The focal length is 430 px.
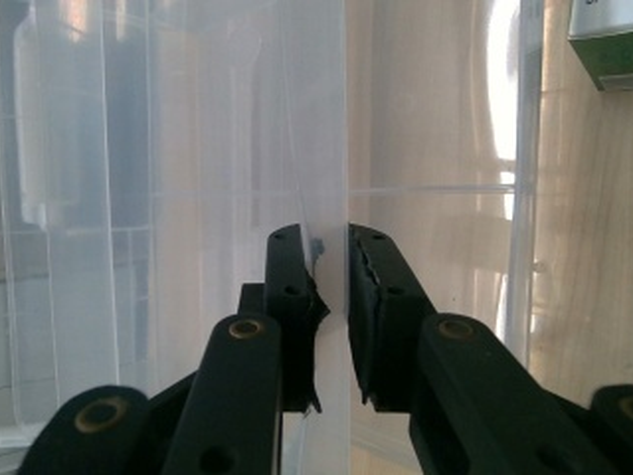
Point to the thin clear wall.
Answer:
(347,149)

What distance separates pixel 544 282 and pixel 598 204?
4.8 centimetres

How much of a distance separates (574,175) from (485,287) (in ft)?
0.257

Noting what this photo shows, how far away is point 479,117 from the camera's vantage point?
0.852 feet

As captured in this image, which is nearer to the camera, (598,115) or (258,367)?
(258,367)

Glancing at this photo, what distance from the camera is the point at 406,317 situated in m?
0.080

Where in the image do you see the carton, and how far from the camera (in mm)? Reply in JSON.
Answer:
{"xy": [626, 46], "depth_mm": 155}

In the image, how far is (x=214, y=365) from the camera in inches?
2.51

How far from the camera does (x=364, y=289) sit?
9.0 cm

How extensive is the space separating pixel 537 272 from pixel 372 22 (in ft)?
0.627

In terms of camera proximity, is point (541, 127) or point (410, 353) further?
point (541, 127)

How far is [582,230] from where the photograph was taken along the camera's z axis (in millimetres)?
235

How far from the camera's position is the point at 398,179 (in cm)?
29.4

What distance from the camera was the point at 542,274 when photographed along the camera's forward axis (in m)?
0.248

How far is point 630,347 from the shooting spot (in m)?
0.227

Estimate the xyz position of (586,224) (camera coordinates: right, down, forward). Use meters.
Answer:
(0.140, -0.007, 0.234)

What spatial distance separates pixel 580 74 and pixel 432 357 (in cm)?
22.2

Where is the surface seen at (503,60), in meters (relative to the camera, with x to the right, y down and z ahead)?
(0.105, -0.100, 0.249)

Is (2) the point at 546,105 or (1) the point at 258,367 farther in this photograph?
(2) the point at 546,105
